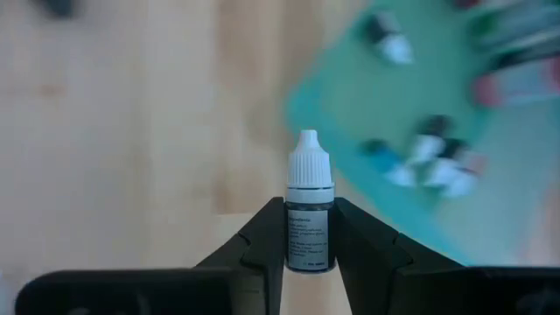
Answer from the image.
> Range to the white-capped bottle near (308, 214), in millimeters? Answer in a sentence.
The camera is separated from the white-capped bottle near (308, 214) by 94 mm.
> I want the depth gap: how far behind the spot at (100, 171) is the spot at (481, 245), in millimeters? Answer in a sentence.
The spot at (481, 245) is farther from the camera than the spot at (100, 171) by 107 mm.
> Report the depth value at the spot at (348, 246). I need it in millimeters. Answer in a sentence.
The spot at (348, 246) lies at roughly 84 mm from the camera.
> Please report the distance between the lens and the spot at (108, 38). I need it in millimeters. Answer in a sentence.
The spot at (108, 38) has a depth from the camera of 170 mm.
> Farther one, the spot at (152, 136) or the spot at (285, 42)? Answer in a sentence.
Depth comparison of the spot at (152, 136) and the spot at (285, 42): the farther is the spot at (285, 42).
